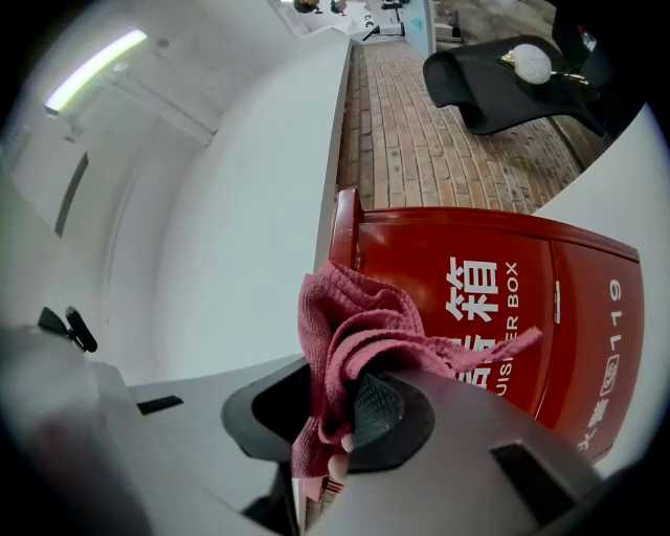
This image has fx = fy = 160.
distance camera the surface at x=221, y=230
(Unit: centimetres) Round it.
Close to 62 cm.
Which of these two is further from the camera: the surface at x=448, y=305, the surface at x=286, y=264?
The surface at x=286, y=264 is farther.
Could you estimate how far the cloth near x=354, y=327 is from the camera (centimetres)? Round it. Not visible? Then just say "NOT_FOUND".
10 cm or so.
